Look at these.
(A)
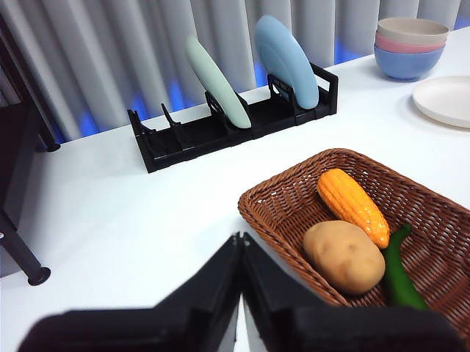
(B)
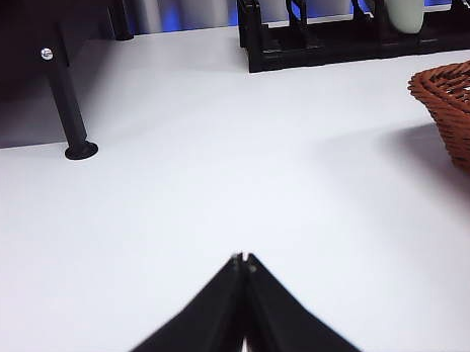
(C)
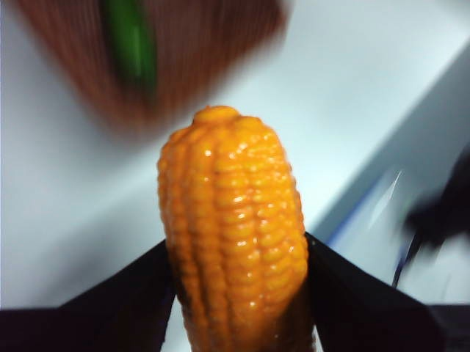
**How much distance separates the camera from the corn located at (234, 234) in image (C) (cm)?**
9.2 cm

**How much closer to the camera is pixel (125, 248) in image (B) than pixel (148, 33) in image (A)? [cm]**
40.0 cm

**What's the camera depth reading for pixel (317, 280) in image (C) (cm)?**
10.9 cm

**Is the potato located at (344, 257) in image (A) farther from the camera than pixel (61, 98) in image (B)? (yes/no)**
No

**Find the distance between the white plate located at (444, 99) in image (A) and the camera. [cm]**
67.8 cm

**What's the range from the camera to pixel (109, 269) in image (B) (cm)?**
29.2 cm

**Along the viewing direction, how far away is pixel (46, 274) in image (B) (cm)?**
29.3 cm

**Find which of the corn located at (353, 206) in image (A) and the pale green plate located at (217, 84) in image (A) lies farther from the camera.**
The pale green plate

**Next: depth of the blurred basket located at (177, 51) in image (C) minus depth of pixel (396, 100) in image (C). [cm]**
-14.0 cm

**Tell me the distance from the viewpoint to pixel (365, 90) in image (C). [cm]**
50.6 cm

